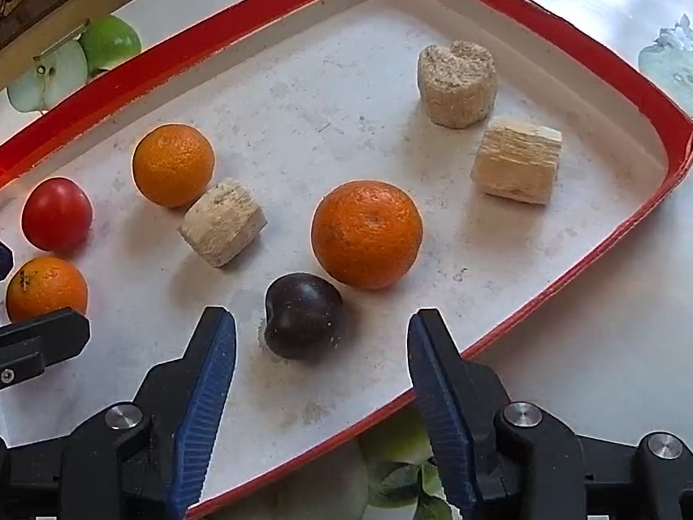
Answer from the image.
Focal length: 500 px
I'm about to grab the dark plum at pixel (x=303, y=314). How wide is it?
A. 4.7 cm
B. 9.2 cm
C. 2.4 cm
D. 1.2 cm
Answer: C.
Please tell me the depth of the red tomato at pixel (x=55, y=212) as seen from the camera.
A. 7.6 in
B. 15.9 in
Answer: A.
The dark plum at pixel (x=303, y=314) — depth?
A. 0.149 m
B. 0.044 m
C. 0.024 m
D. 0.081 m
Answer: A.
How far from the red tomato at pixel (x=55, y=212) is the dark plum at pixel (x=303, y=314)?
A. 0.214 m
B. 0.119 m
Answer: B.
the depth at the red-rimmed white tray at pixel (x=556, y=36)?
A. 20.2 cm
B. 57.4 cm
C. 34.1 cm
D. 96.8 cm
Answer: A.
